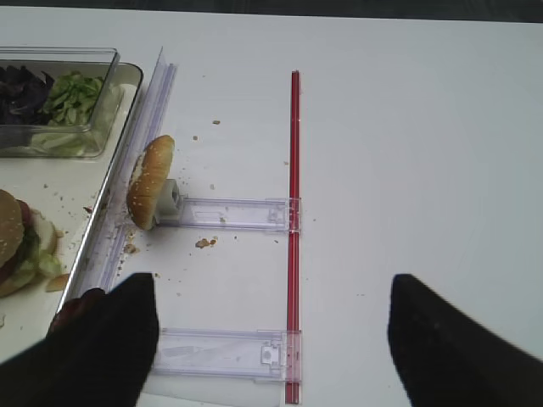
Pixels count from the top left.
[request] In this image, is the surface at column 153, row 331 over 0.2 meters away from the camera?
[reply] no
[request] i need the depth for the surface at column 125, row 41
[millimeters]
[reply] 587 millimeters or so.
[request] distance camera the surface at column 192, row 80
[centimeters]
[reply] Roughly 53.7 centimeters.
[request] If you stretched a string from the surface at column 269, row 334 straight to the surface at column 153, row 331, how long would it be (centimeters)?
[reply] It comes to 23.9 centimeters.
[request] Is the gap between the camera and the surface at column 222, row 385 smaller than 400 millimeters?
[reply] yes
